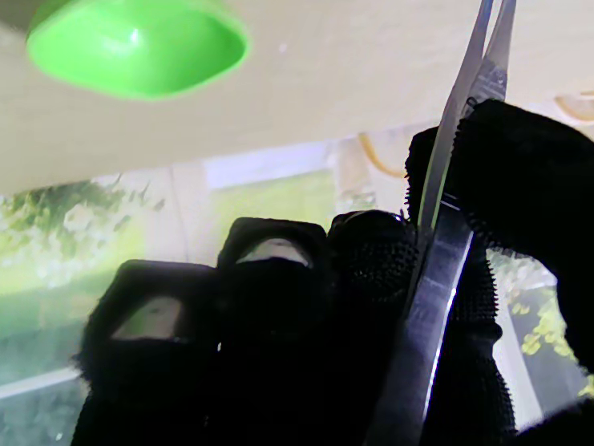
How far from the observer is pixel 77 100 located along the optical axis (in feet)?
1.140

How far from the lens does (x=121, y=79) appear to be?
0.858ft

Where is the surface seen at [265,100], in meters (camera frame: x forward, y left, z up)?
(0.410, 0.028, 0.114)

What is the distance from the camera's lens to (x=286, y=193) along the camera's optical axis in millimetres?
587

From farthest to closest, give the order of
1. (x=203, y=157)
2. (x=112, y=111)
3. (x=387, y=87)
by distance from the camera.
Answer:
(x=203, y=157), (x=387, y=87), (x=112, y=111)

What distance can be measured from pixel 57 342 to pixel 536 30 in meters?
0.610

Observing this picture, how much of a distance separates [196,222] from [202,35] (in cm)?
35.2

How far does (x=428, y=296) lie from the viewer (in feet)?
0.280

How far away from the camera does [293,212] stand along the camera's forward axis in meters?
0.583

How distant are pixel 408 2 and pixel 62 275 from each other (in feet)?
1.632

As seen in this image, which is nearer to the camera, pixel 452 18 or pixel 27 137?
pixel 452 18

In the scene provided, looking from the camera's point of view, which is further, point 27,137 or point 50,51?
point 27,137

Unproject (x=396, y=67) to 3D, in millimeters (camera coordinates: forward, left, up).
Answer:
(383, -91, 141)

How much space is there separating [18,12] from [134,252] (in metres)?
0.367

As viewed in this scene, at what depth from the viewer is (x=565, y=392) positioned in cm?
52.0

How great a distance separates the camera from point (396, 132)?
601 mm

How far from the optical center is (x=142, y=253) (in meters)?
0.574

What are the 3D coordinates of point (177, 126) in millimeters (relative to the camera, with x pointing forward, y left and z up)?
(431, 111, 92)

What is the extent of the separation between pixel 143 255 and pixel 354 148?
30.1 cm

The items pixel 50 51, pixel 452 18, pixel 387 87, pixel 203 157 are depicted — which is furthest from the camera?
pixel 203 157

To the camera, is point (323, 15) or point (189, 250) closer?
point (323, 15)

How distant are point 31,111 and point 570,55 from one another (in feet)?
1.640

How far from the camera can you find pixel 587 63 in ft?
1.505
